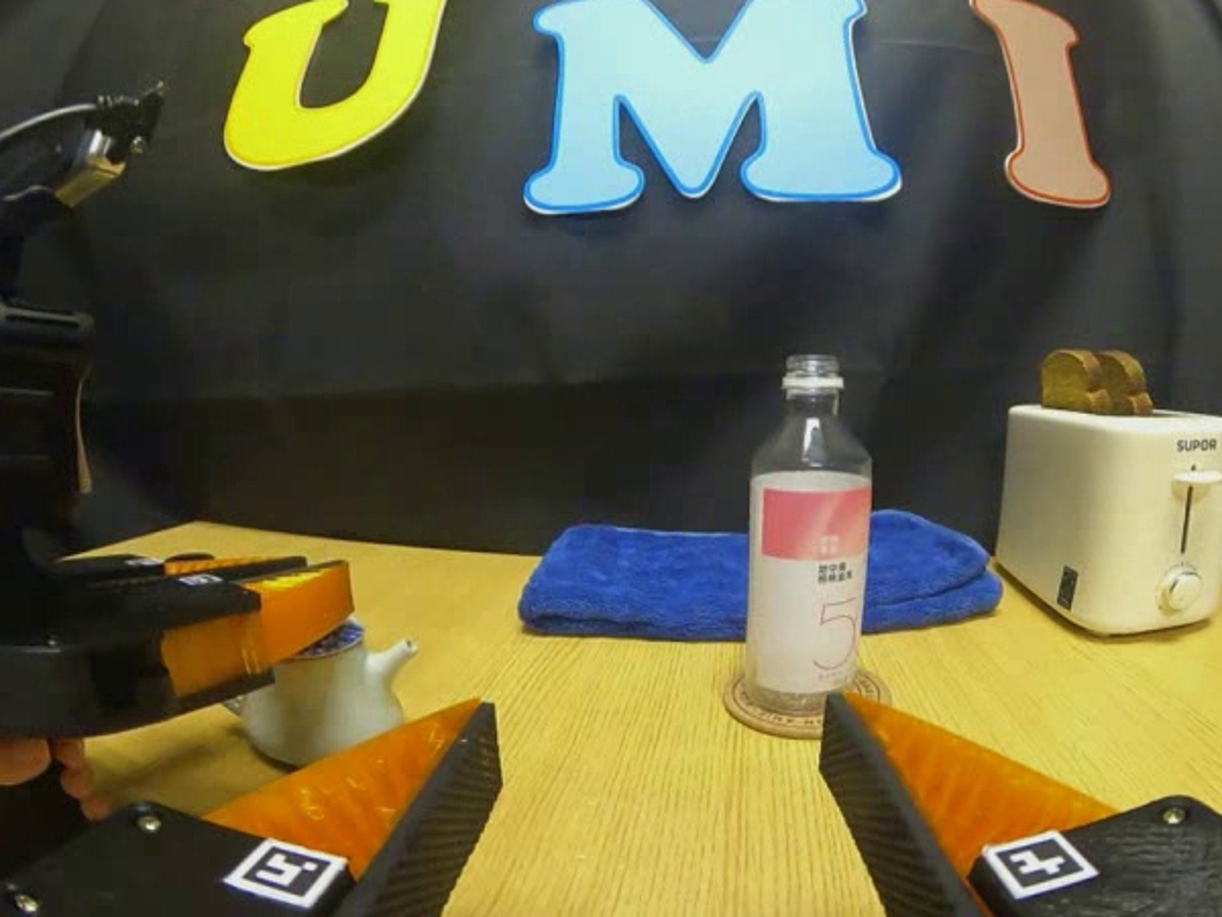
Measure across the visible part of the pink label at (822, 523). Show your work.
Physical size ≈ 4.8 cm
Endpoints: (759, 526), (867, 521)
Size in the image = √((867 − 759)² + (526 − 521)²) = 108 px
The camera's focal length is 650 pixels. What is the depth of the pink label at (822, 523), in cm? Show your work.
Depth = focal length × physical size / size in the image = 650 × 4.8 / 108 = 28.9 cm
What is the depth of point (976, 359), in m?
0.532
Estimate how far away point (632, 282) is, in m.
0.547
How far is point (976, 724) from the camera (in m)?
0.263
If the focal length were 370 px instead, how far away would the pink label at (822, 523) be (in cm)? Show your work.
Depth = focal length × physical size / size in the image = 370 × 4.8 / 108 = 16.4 cm
